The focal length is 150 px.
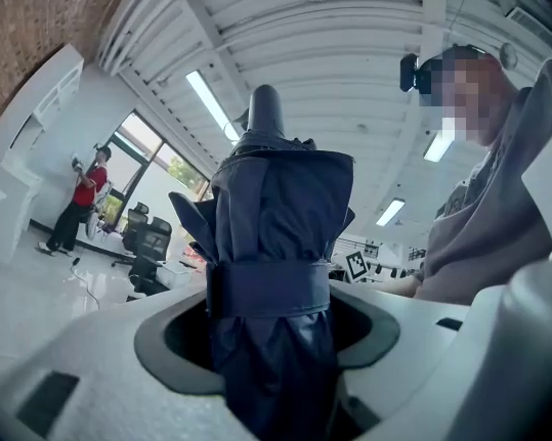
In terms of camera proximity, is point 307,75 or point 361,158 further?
point 361,158

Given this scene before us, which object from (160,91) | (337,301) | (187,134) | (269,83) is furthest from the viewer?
(187,134)

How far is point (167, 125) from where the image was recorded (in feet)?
7.569

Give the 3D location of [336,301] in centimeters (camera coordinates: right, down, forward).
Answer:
(3.7, 4.9, 8.7)

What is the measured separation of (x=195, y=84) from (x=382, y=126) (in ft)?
7.507

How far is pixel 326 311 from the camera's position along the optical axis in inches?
3.29

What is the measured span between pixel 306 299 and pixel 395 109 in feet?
7.091

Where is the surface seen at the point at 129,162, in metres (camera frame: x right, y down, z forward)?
(-2.844, -1.082, 2.150)

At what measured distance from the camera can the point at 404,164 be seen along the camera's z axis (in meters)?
1.655

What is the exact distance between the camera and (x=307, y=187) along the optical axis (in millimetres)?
87

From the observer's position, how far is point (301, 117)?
5.954 ft

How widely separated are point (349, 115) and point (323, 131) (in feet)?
1.479

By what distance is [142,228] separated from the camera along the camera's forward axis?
132.6 cm

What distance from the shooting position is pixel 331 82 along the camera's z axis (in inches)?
48.99

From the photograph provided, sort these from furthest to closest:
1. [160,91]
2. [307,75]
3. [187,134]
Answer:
[187,134]
[160,91]
[307,75]

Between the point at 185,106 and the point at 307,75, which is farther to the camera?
the point at 185,106

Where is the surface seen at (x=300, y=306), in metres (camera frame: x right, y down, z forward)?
(0.013, 0.045, 0.078)

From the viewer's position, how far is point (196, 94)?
1.781 metres

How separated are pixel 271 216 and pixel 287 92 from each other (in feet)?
6.870

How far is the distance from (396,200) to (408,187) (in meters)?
0.389

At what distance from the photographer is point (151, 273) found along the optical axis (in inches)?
52.46

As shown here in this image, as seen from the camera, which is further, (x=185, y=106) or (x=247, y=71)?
(x=185, y=106)

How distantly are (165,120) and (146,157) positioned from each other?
870 millimetres
